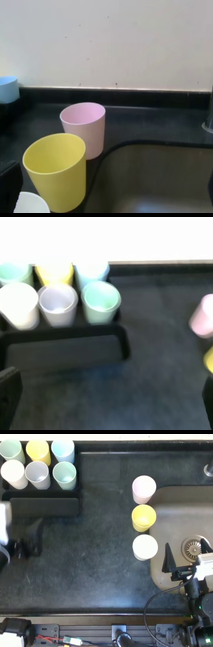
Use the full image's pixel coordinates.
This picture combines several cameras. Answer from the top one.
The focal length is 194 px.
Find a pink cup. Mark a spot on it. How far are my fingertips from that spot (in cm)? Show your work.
Where the fingertips would meet: at (118, 177), depth ≈ 9.7 cm
Pink cup: at (84, 127), depth ≈ 29.9 cm
Forward = object depth - fingertip depth = 29.9 - 9.7 = 20.2 cm
Right of the fingertips ≈ -5.1 cm
Down from the fingertips ≈ -0.5 cm
Distance = √(forward² + right² + down²) = √(20.2² + (-5.1)² + (-0.5)²) = 20.8 cm
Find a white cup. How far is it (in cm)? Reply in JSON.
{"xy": [29, 203], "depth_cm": 18.1}
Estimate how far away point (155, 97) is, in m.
0.490
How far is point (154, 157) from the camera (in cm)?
34.9
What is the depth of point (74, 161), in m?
0.272
